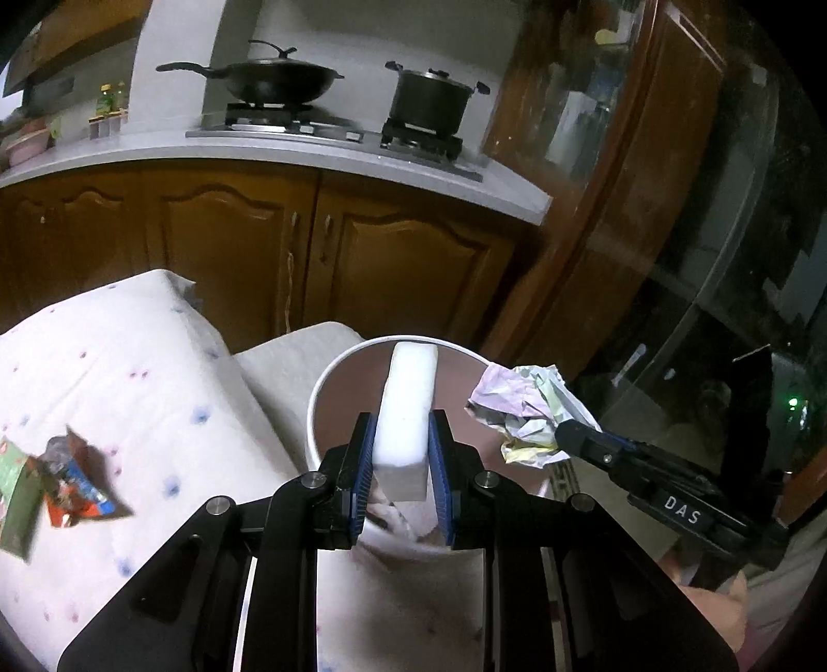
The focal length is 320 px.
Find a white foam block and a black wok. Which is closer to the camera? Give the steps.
White foam block: at (400, 444), depth ≈ 11.2 cm
Black wok: at (279, 80), depth ≈ 56.0 cm
Comparison: 11.2 < 56.0
Closer to the camera: white foam block
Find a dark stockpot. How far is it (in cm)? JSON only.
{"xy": [432, 101], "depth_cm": 64.5}
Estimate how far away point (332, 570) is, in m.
0.16
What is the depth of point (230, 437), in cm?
20.2
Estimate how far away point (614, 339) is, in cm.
86.0
